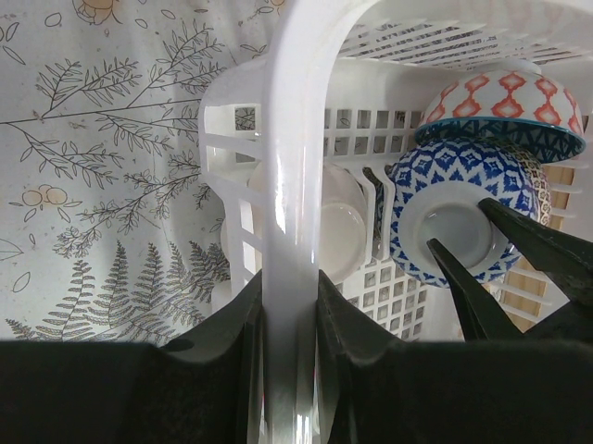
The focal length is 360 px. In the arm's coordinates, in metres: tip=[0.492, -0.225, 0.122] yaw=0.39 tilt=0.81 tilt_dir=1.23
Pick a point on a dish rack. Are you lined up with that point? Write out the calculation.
Dish rack: pixel (400, 50)
Spot straight below the gripper: (248, 247)
Offset right in the picture ≈ 0.116 m
Offset up in the picture ≈ 0.101 m
Picture right, in the arm's axes = (cos(yaw), sin(yaw)) = (cos(0.39), sin(0.39)) = (0.925, 0.380)
Picture up, in the arm's axes = (-sin(yaw), cos(yaw)) = (-0.380, 0.925)
Move = offset right × picture right + offset up × picture up = 0.116 × (0.925, 0.380) + 0.101 × (-0.380, 0.925) = (0.069, 0.138) m
New position = tip + move = (0.492, -0.225) + (0.069, 0.138) = (0.561, -0.087) m
Distance to move = √(0.069² + 0.138²) = 0.154 m
Lined up (within 0.02 m)? 0.154 ≥ 0.02, so no
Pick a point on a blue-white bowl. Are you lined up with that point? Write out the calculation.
Blue-white bowl: pixel (441, 179)
Spot straight below the gripper: (248, 247)
Offset right in the picture ≈ 0.132 m
Offset up in the picture ≈ 0.022 m
Picture right, in the arm's axes = (cos(yaw), sin(yaw)) = (cos(0.39), sin(0.39)) = (0.925, 0.380)
Picture up, in the arm's axes = (-sin(yaw), cos(yaw)) = (-0.380, 0.925)
Move = offset right × picture right + offset up × picture up = 0.132 × (0.925, 0.380) + 0.022 × (-0.380, 0.925) = (0.114, 0.071) m
New position = tip + move = (0.492, -0.225) + (0.114, 0.071) = (0.606, -0.154) m
Distance to move = √(0.114² + 0.071²) = 0.134 m
Lined up (within 0.02 m)? 0.134 ≥ 0.02, so no
